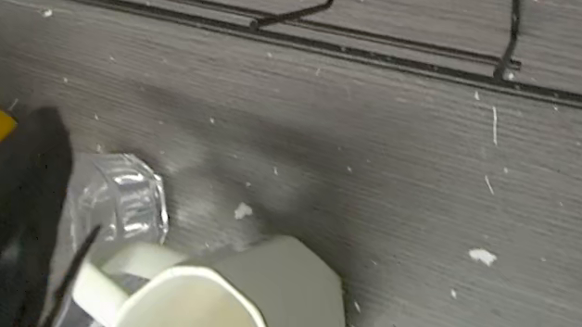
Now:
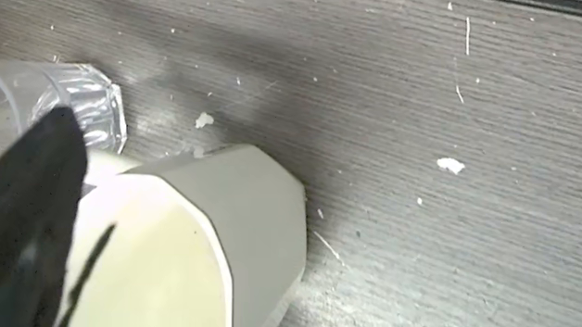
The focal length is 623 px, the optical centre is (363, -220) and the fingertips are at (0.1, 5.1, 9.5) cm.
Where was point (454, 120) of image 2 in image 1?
[484, 211]
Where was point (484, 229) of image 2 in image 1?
[517, 322]
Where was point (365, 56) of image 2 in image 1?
[396, 146]
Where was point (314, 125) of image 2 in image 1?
[349, 216]
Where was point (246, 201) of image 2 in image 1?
[286, 291]
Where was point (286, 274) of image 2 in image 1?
out of view
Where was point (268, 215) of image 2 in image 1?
[308, 306]
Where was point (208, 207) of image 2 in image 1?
[253, 296]
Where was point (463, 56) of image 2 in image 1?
[491, 146]
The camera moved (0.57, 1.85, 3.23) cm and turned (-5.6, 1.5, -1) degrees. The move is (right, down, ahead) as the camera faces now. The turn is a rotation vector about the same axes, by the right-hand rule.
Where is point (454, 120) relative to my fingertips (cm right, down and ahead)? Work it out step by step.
Match in image 1: (484, 211)
Lens distortion: small
With the camera's turn undone = (484, 211) rotated by (5.6, -1.5, 1) degrees = (454, 127)
Shift in y = 127 - 120 = 7 px, too small to triangulate
Depth: about 31.0 cm
Right of the camera: about 4.5 cm
Down from the camera: about 15.8 cm
Offset = (right, down, depth) - fingertips = (4.5, 15.8, 31.0) - (0.1, 5.1, 9.5) = (4.4, 10.7, 21.5) cm
Would the fingertips close on that exact spot? no
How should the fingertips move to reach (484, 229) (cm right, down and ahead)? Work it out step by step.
Match in image 1: (517, 322)
Lens distortion: small
With the camera's turn undone = (517, 322) rotated by (5.6, -1.5, 1) degrees = (481, 223)
Shift in y = 223 - 229 = -6 px, too small to triangulate
Depth: about 29.4 cm
Right of the camera: about 5.7 cm
Down from the camera: about 19.8 cm
Offset = (right, down, depth) - fingertips = (5.7, 19.8, 29.4) - (0.1, 5.1, 9.5) = (5.6, 14.7, 19.9) cm
Would the fingertips close on that exact spot? no
